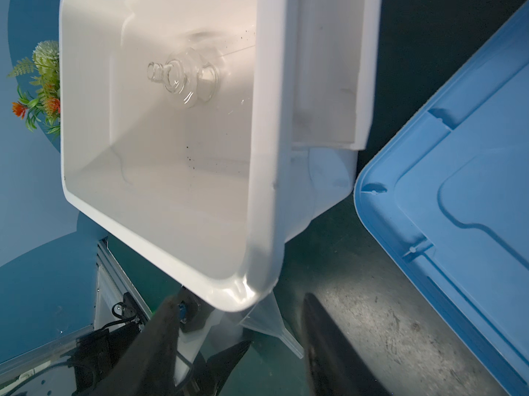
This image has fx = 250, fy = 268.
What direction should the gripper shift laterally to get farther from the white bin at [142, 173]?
right
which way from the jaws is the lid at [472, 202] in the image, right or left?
right
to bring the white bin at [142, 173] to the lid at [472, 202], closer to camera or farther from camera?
closer
